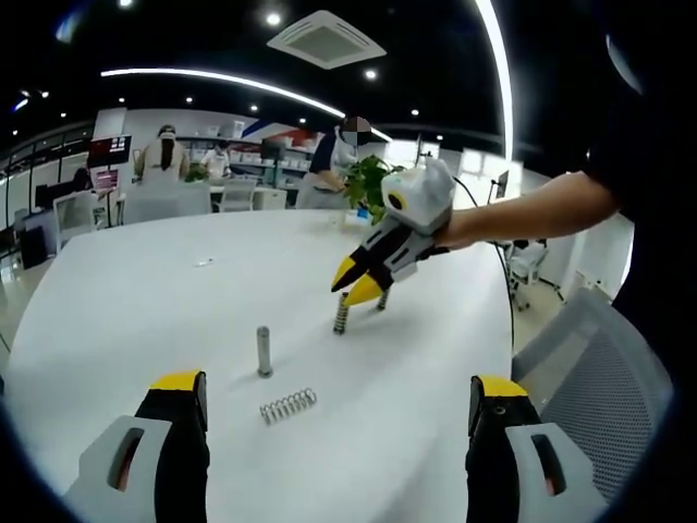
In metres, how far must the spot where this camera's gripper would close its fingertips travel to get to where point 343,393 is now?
0.110

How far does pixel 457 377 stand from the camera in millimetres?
238

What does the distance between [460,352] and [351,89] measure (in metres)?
4.726

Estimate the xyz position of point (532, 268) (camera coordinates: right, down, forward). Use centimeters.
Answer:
(245.7, -2.0, 230.1)

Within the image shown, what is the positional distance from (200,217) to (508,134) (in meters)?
4.709

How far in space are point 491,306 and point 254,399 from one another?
0.508 m

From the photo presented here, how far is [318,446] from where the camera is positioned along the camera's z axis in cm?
14.5

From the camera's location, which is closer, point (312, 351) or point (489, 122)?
point (312, 351)

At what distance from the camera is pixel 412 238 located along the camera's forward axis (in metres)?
0.272

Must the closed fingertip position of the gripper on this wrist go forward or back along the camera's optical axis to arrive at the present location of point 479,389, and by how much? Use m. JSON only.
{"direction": "back", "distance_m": 0.030}

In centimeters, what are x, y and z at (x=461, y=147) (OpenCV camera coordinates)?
(265.3, -279.4, 424.9)

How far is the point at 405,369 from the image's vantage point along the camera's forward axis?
248 millimetres

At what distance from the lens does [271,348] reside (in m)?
0.249

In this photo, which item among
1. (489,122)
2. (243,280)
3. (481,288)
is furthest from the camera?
(489,122)

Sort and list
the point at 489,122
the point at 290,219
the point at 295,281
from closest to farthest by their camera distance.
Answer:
the point at 295,281
the point at 290,219
the point at 489,122

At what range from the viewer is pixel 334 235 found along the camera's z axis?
0.840 meters

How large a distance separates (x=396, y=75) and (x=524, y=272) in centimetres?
353.2

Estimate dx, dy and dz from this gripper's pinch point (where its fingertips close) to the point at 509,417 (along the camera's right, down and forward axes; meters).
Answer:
(0.058, -0.003, -0.059)

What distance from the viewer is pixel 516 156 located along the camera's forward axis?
11.339ft

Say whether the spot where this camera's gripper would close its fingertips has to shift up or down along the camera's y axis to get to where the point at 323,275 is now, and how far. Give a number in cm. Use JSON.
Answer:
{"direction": "up", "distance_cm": 4.8}

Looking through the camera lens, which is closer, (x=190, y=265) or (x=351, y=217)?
(x=190, y=265)

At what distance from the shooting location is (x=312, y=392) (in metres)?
0.199

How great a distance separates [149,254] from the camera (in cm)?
41.3

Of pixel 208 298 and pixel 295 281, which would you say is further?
pixel 295 281

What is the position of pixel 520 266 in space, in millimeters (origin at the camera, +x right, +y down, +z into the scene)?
(2310, -49, 2408)

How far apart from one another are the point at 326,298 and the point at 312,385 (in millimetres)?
191
